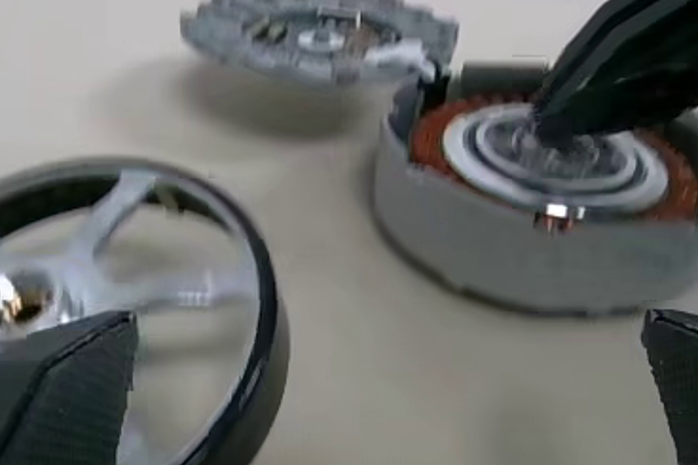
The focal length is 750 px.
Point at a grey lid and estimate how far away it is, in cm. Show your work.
Position in the image: (306, 33)
Edge pixels: (180, 21), (454, 47)
Apparent size = sqrt((454 - 180)^2 + (47 - 21)^2) = 275 px
True size: about 8.6 cm
Distance from the camera = focal length * true size / apparent size = 750 * 8.6 / 275 = 23.5 cm
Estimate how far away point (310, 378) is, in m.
0.154
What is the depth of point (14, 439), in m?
0.066
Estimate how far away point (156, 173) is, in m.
0.147
